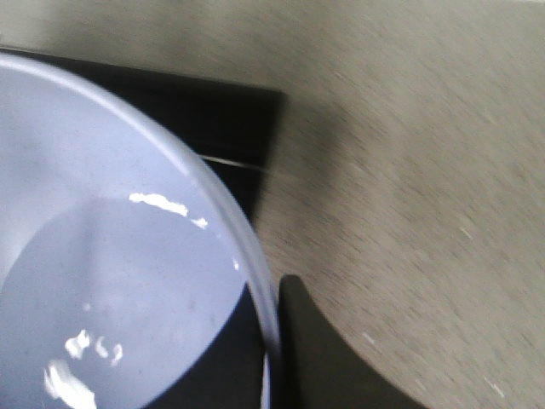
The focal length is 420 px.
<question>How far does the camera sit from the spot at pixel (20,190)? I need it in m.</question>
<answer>roughly 0.145 m</answer>
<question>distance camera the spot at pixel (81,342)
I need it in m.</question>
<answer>roughly 0.149 m</answer>
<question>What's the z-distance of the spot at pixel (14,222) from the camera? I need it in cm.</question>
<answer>roughly 14.8 cm</answer>
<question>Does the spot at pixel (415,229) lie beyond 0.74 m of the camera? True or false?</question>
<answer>false</answer>
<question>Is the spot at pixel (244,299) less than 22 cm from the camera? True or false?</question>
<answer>true</answer>
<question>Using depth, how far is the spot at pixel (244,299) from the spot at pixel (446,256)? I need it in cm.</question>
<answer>roughly 23.7 cm</answer>
